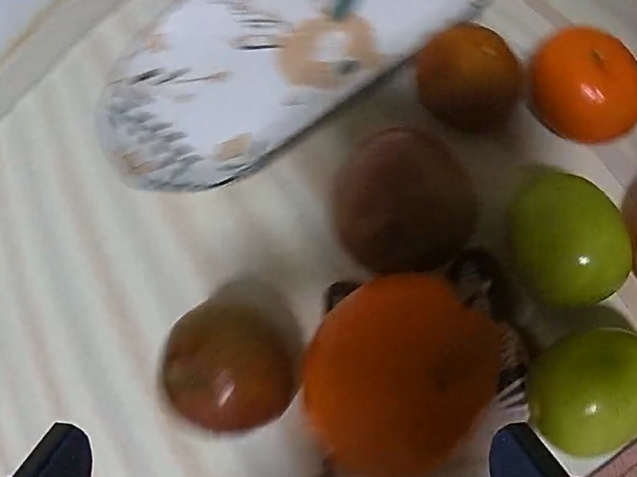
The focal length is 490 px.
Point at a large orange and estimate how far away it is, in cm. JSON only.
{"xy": [400, 375], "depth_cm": 17.1}
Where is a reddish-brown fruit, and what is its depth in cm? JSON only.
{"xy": [228, 367], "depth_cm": 22.2}
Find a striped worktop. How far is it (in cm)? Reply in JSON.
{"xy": [30, 317], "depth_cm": 34.3}
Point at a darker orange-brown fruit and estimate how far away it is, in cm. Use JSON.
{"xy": [467, 75], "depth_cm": 20.2}
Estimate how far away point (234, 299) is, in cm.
28.0
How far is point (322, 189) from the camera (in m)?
0.273
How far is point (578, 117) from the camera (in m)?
0.192
